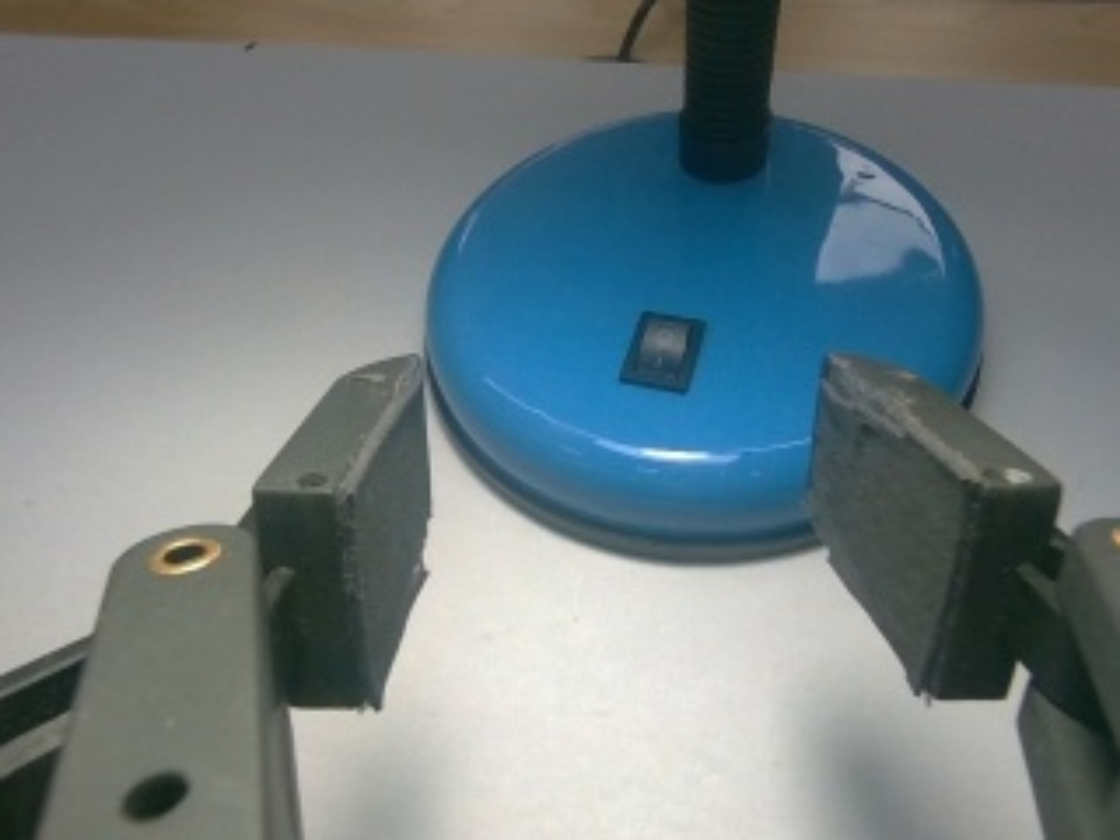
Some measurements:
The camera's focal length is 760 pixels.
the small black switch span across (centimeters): 1.4
